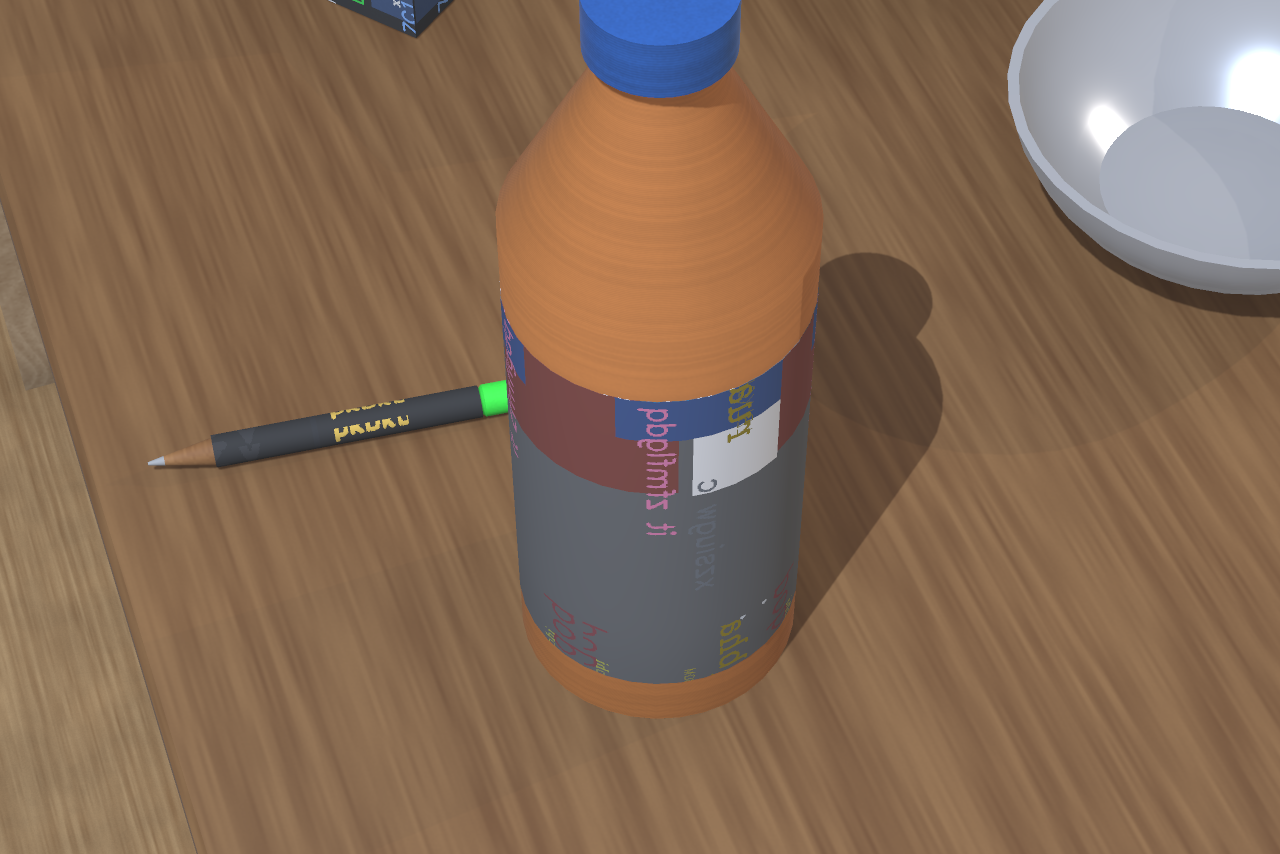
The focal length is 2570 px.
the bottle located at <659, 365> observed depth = 51 centimeters.
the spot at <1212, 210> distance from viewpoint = 70 centimeters.
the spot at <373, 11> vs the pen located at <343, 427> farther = The spot at <373, 11>.
